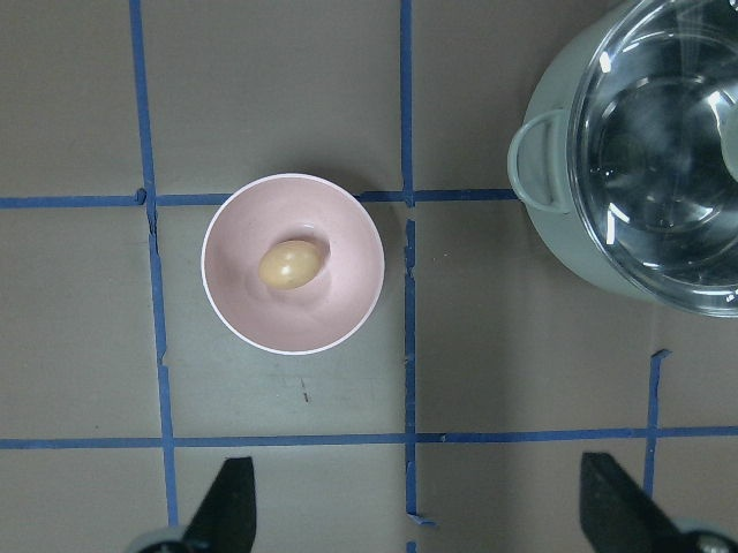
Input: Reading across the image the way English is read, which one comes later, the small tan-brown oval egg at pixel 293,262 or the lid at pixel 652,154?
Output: The lid.
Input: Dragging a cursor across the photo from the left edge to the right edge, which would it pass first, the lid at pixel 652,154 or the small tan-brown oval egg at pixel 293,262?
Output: The small tan-brown oval egg.
